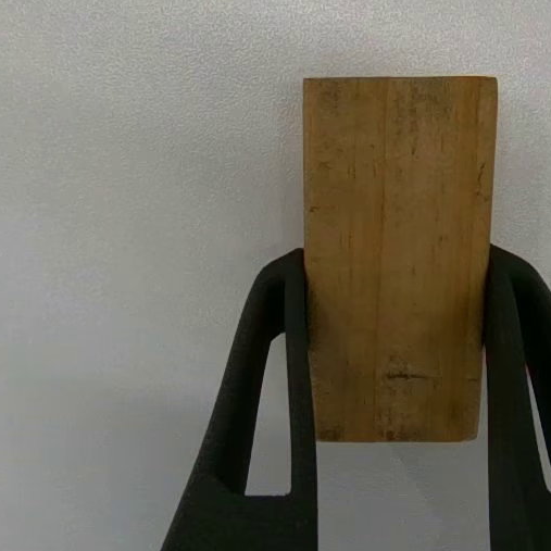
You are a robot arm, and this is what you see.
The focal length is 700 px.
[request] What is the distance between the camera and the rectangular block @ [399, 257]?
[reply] 12.2 cm
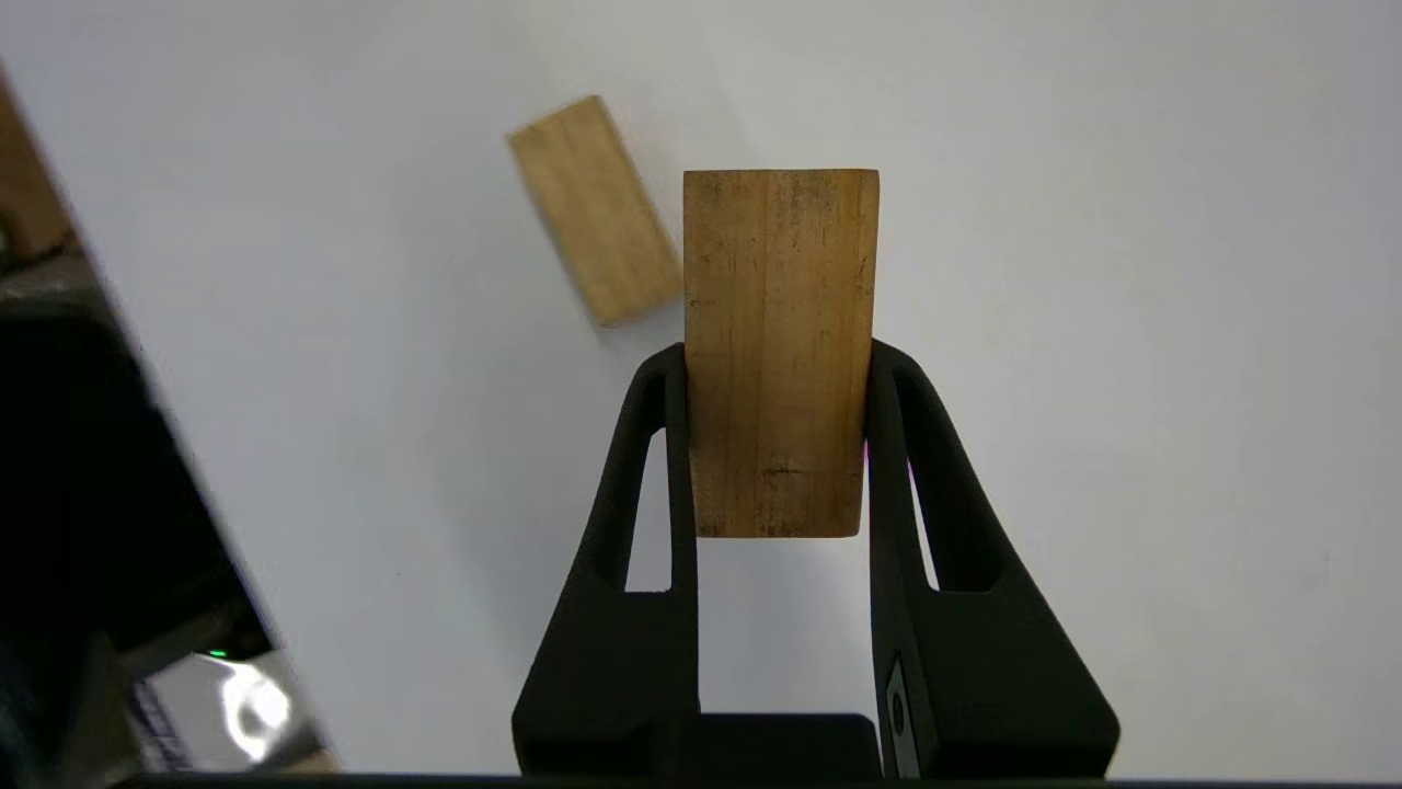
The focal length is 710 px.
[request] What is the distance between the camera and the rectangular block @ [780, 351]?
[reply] 12.4 cm
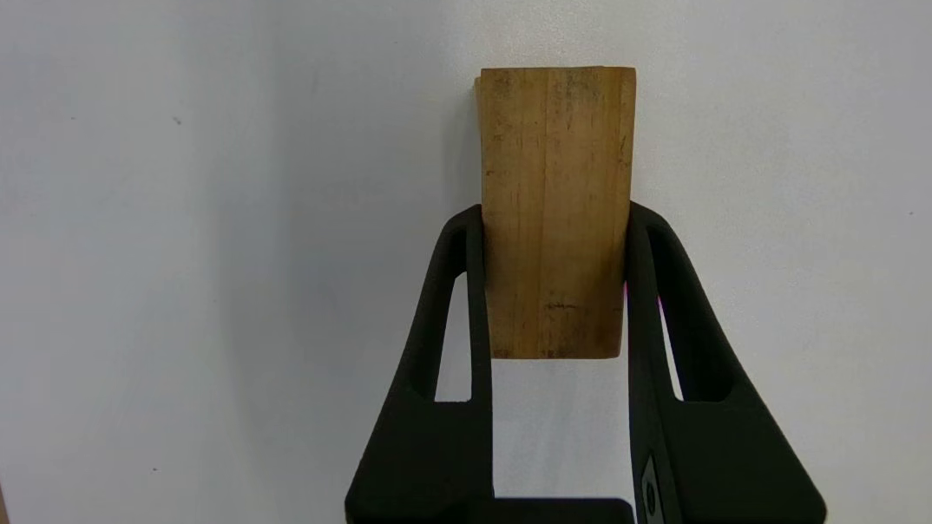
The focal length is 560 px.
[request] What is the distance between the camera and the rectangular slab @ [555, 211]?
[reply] 11.3 cm
